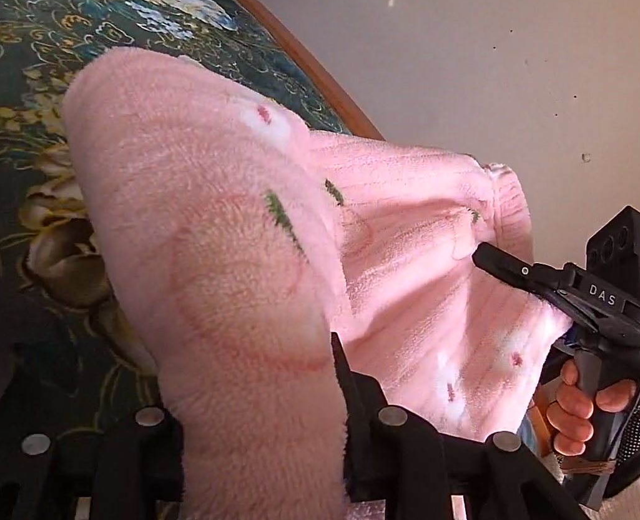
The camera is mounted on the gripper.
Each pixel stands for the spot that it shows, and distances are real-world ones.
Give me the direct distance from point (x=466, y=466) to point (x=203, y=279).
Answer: 7.3 centimetres
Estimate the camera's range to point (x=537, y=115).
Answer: 147.4 centimetres
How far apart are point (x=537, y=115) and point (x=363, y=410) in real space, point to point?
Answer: 184.6 centimetres
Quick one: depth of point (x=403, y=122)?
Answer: 183.3 centimetres
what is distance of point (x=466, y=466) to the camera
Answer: 7.0 centimetres
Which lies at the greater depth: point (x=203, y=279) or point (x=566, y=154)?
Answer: point (x=566, y=154)
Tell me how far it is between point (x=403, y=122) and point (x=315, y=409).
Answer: 194.8 centimetres
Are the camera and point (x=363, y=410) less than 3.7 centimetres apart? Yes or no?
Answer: no
